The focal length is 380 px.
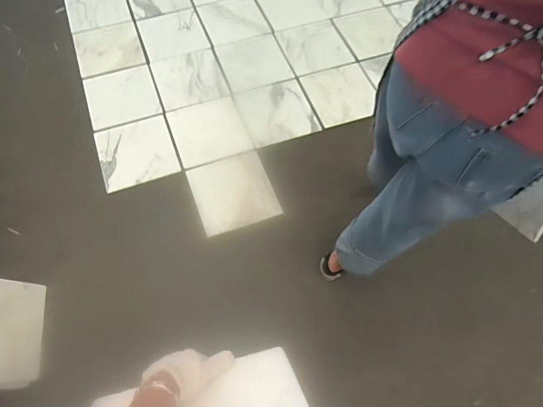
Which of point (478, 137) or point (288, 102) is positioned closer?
point (478, 137)

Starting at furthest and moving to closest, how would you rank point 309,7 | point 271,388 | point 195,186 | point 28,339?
point 309,7
point 195,186
point 28,339
point 271,388

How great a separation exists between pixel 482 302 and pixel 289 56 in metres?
1.329

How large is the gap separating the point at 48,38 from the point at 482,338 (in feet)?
7.291

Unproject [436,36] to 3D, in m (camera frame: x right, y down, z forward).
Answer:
(0.240, -0.246, 0.572)

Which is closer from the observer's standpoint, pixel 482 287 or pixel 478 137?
pixel 478 137

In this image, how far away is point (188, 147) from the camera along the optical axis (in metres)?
1.488

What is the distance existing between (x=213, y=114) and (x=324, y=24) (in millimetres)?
788

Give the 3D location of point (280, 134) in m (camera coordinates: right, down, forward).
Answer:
(0.034, -0.286, 1.553)

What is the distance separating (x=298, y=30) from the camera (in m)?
1.810

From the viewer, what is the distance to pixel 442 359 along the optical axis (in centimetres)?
161.3

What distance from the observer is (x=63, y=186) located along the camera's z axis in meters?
1.397

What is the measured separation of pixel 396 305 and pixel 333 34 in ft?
4.220

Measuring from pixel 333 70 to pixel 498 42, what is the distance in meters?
1.281

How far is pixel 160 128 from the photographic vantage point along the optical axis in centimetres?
151.2

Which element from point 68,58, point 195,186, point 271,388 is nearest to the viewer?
point 271,388

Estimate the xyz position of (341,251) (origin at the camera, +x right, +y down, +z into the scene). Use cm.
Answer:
(22.9, 15.7, 126.4)

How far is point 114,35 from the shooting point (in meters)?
1.669

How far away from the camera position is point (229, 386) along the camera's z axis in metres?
0.543

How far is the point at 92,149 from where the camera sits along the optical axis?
4.668 ft

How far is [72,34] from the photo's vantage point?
63.98 inches

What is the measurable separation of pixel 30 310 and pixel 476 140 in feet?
4.231
